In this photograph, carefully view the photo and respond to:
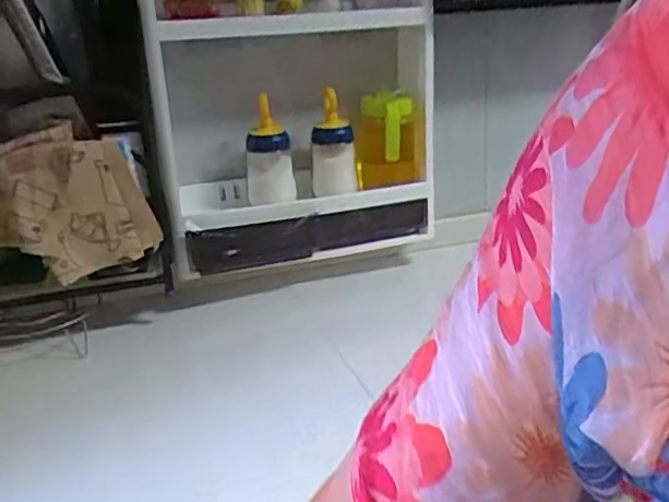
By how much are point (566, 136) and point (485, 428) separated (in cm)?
10.5

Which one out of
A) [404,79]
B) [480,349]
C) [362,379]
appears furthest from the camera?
[362,379]

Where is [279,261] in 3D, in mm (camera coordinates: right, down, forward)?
(-83, 16, 988)

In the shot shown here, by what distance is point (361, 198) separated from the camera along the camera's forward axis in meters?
1.045

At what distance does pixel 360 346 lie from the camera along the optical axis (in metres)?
1.113

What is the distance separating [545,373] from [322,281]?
85.4cm

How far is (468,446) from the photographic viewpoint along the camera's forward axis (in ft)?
0.767

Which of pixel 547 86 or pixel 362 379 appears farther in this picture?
pixel 547 86

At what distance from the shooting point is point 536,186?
0.220m

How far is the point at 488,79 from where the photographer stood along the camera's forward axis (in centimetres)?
114.3

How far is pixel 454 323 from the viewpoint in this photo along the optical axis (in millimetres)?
247

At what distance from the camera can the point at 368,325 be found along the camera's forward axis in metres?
1.115

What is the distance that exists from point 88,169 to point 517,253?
2.369 feet

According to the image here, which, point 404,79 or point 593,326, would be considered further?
point 404,79

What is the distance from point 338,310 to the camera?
3.543ft

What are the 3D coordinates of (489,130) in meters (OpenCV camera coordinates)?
(0.282, -0.220, 1.176)

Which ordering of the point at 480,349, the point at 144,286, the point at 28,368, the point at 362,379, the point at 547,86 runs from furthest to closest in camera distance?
1. the point at 547,86
2. the point at 362,379
3. the point at 144,286
4. the point at 28,368
5. the point at 480,349

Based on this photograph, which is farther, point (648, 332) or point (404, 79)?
point (404, 79)

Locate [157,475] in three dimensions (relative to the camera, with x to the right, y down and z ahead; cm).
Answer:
(-25.7, 32.6, 93.8)

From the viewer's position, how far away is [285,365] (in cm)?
103.9

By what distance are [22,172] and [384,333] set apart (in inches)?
24.95

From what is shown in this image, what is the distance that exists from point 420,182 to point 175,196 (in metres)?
0.389

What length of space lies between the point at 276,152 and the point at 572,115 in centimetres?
82.5
